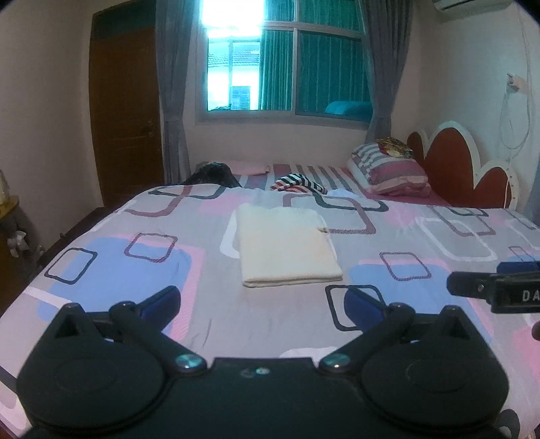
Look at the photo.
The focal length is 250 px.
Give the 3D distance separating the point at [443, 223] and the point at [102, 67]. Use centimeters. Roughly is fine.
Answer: Roughly 289 centimeters
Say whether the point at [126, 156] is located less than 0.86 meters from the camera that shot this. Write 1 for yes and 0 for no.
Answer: 0
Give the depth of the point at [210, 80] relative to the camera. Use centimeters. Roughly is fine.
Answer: Roughly 201 centimeters
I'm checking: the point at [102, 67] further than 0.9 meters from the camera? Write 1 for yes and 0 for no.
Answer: 1
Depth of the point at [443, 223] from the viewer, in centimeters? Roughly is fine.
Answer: Roughly 68 centimeters
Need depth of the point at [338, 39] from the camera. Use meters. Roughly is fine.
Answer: Roughly 1.77 meters
